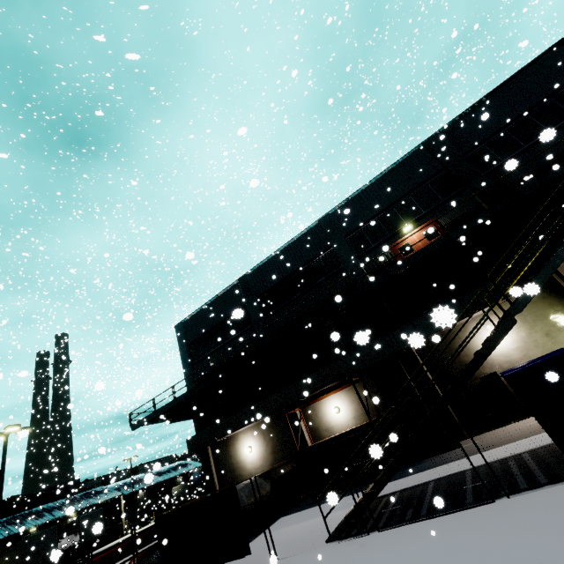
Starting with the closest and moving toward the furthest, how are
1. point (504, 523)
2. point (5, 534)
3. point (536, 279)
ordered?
point (504, 523) < point (536, 279) < point (5, 534)

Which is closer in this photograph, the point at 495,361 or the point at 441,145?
the point at 495,361

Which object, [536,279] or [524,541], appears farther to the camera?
[536,279]

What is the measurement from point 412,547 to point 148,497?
2906 inches

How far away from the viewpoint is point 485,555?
15.0 ft

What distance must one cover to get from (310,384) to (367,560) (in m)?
10.5

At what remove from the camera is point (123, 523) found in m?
44.0

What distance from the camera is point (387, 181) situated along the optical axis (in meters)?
18.5

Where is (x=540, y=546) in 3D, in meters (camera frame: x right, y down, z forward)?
(3.89, 3.99, 4.25)

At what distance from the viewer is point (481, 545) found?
4.84m

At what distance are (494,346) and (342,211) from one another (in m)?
14.1

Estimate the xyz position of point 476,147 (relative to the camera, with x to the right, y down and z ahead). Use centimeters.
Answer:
(1112, -769, 1614)

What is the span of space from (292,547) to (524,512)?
278 inches

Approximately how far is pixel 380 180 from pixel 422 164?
2583 millimetres

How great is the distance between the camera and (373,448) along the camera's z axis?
3.96 m

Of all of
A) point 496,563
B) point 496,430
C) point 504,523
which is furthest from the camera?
point 496,430

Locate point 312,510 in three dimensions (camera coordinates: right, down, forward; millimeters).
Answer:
(1331, 10010, 12344)

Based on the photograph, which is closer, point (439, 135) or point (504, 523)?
point (504, 523)

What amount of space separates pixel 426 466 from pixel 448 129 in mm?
18267

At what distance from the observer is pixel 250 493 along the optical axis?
516 inches

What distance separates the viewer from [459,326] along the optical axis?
14.4 metres

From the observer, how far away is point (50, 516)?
38.9 metres

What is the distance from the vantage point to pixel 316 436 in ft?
55.3
